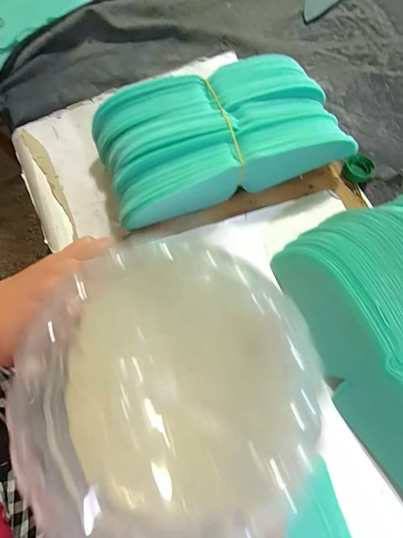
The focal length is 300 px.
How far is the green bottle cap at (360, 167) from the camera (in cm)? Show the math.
Endpoints: (341, 169), (375, 169)
Actual size ≈ 3.7 cm
Size in pixels = 375 − 341 = 34 px
Depth = focal length × actual size / size in pixels = 300 × 3.7 / 34 = 32.6 cm
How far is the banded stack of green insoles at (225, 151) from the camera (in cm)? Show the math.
Endpoints: (104, 166), (325, 94)
Actual size ≈ 23.8 cm
Size in pixels = √((325 − 104)² + (166 − 94)²) = 232 px
Depth = focal length × actual size / size in pixels = 300 × 23.8 / 232 = 30.8 cm
